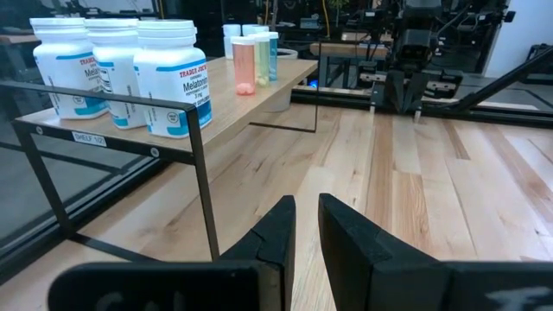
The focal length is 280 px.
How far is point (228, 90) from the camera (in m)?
0.339
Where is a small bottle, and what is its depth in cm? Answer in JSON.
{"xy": [243, 42], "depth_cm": 30.1}
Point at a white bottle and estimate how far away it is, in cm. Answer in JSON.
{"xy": [64, 57], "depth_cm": 22.7}
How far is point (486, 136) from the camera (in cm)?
57.6
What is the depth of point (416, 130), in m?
0.604
